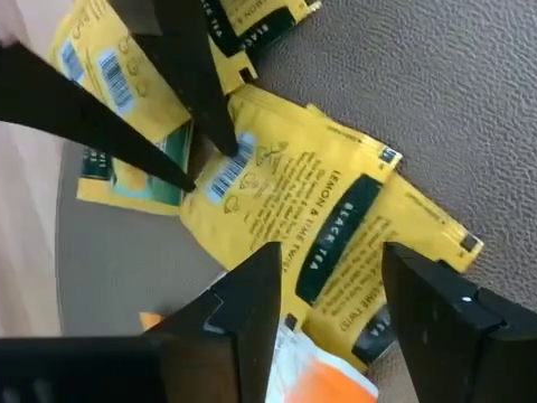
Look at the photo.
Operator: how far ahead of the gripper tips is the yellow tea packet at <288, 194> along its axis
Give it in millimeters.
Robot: I'd say 23 mm.
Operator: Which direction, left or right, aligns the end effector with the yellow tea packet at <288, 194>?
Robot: The yellow tea packet at <288, 194>? left.
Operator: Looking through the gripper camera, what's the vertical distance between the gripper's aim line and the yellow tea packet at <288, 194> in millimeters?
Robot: A correction of 13 mm up.
